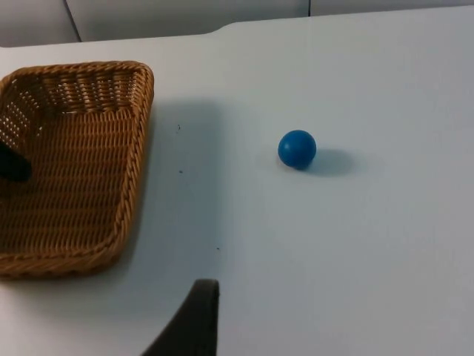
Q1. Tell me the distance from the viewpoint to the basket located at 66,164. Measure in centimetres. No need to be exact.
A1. 53cm.

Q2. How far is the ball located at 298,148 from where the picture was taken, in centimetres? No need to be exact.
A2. 48cm.

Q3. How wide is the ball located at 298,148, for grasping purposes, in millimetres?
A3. 41mm.

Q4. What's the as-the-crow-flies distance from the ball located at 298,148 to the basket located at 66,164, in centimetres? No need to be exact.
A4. 27cm.

